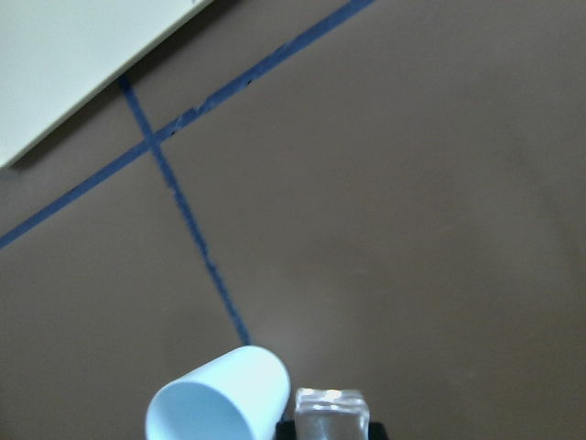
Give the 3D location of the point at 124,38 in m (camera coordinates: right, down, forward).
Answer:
(-0.138, -0.146, 0.343)

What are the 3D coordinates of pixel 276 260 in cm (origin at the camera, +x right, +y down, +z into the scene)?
(-1.4, 3.2, 31.8)

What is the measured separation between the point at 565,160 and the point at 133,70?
0.318 meters

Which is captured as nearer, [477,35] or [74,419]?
[477,35]

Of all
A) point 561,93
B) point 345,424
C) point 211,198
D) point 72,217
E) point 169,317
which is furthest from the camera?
point 72,217

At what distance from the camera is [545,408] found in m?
0.267

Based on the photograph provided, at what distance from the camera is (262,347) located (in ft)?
1.076

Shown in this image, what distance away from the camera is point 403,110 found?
279 millimetres

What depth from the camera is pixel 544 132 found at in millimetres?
254

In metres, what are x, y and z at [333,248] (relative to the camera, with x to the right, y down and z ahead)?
(0.028, 0.022, 0.303)

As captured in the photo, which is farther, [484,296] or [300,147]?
[300,147]

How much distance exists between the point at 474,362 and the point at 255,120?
0.741 feet

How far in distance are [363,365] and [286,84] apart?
0.208 m

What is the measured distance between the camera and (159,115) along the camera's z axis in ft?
1.113

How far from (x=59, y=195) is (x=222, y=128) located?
6.85 inches

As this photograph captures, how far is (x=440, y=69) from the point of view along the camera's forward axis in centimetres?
27.0

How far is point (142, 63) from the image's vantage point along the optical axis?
340 millimetres

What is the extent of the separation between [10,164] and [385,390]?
37.6cm

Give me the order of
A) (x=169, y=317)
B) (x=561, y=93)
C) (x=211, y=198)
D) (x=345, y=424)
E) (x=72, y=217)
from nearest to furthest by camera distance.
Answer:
1. (x=345, y=424)
2. (x=561, y=93)
3. (x=211, y=198)
4. (x=169, y=317)
5. (x=72, y=217)

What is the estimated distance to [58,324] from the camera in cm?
39.6

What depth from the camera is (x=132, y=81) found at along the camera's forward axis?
345 mm

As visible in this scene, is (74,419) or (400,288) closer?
(400,288)

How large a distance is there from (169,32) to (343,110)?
0.150 metres
